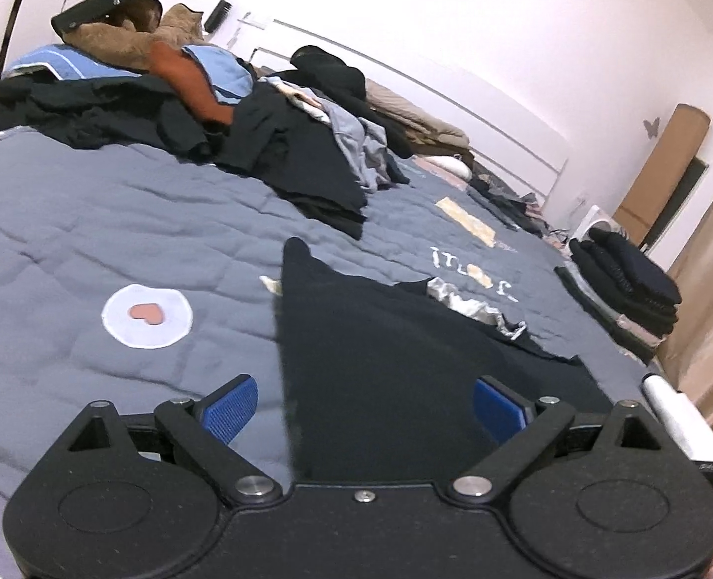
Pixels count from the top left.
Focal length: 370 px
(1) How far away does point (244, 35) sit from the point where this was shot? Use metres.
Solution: approx. 1.542 metres
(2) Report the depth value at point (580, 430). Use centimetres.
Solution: approx. 7.9 centimetres
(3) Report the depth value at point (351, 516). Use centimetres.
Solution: approx. 5.3 centimetres
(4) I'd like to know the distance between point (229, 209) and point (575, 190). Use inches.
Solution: approx. 84.5 inches
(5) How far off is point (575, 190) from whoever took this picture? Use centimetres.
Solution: approx. 191.0 centimetres
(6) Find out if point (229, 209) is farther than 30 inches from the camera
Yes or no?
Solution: no
